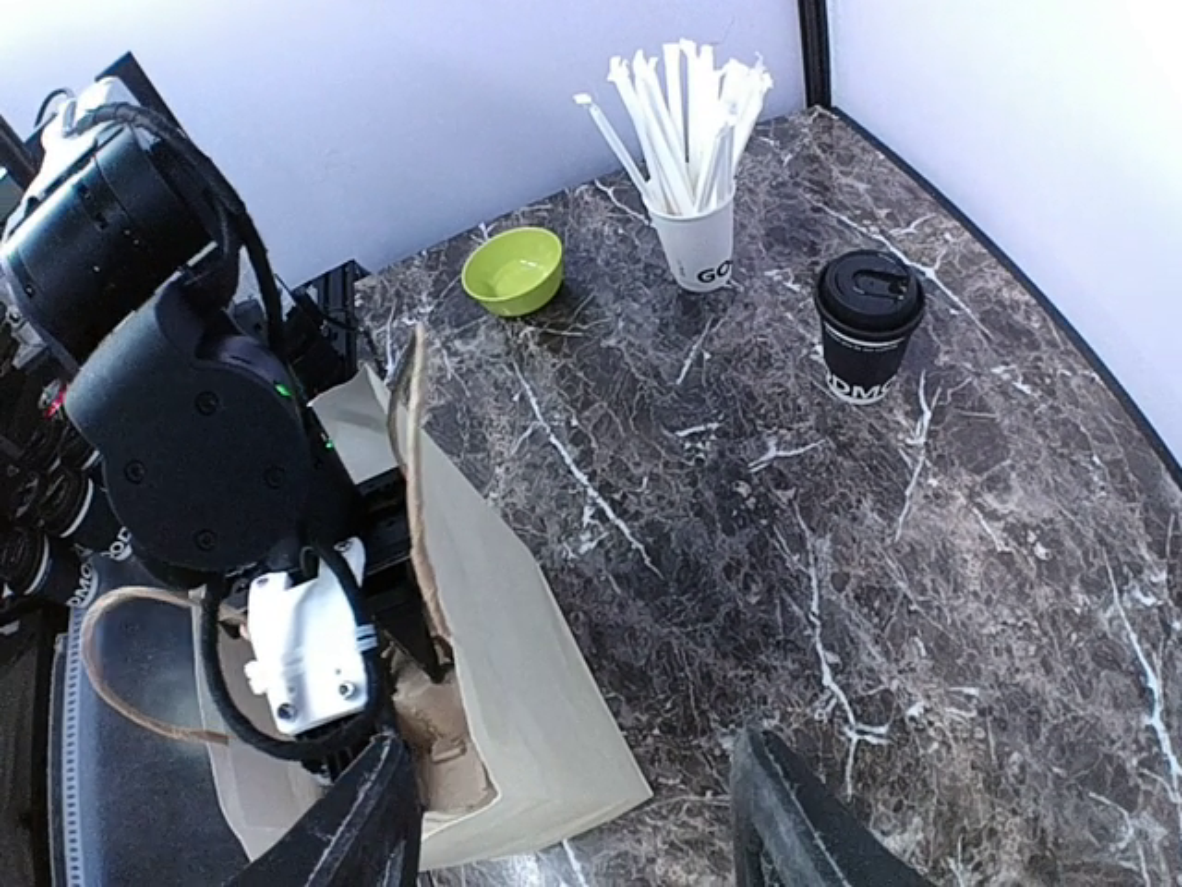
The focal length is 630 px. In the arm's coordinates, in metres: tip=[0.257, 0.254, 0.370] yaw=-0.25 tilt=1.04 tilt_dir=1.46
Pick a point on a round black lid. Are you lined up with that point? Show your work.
Round black lid: at (868, 287)
Where the gripper would land if lowered straight down: (701, 797)
Error right in the image ~ 0.169 m
Error up in the image ~ 0.325 m
Image right, in the arm's axes = (cos(yaw), sin(yaw)) = (cos(-0.25), sin(-0.25)) = (0.969, -0.247)
Image up, in the arm's axes = (-sin(yaw), cos(yaw)) = (0.247, 0.969)
Move = error right * image right + error up * image up = 0.169 * (0.969, -0.247) + 0.325 * (0.247, 0.969) = (0.244, 0.273) m
New position = tip + move = (0.257, 0.254) + (0.244, 0.273) = (0.501, 0.527) m
Distance to move = sqrt(0.244**2 + 0.273**2) = 0.366 m
Lined up (within 0.02 m)? 0.366 >= 0.02, so no
